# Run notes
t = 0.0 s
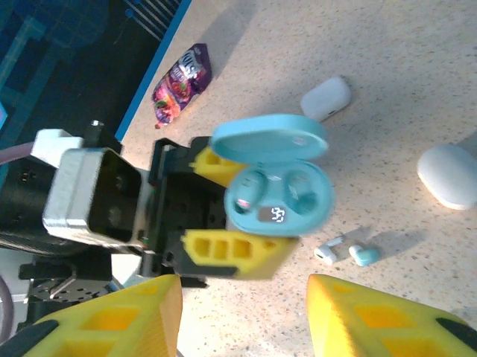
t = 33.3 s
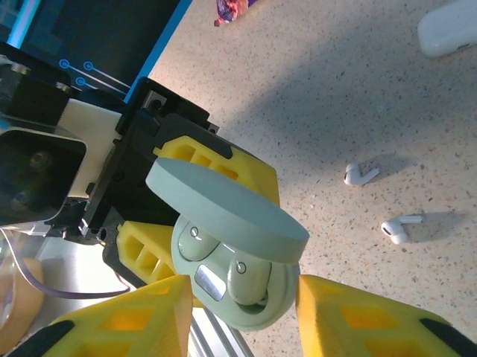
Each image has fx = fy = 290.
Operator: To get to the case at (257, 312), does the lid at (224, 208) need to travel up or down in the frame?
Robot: down
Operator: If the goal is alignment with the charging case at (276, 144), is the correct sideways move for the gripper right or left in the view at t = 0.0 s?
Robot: right
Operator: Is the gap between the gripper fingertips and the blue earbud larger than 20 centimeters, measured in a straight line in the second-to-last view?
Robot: no
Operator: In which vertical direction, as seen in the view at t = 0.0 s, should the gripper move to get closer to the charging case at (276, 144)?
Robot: up
